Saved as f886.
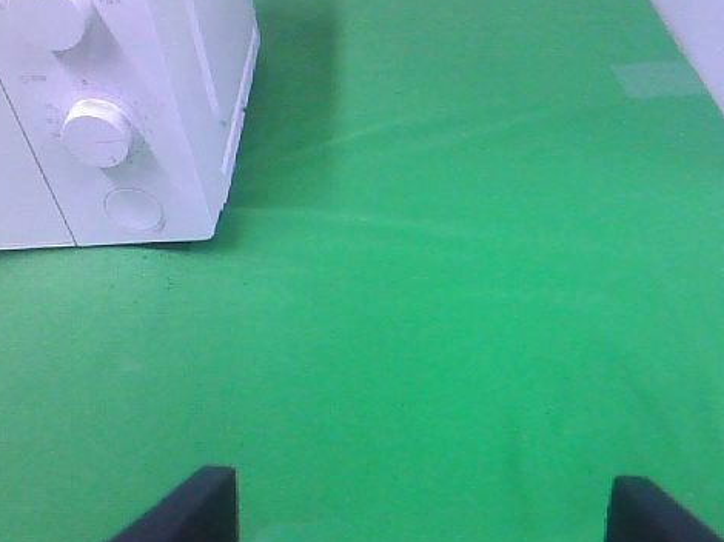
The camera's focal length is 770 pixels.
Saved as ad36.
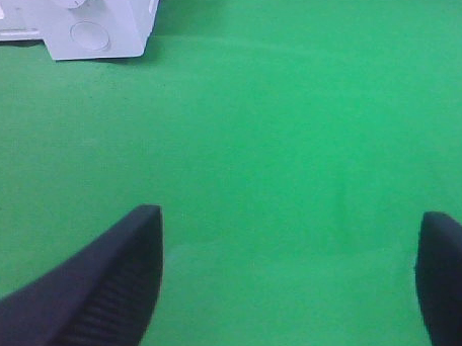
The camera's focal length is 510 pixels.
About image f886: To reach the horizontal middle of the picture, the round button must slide right.
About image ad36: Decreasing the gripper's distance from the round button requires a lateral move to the left.
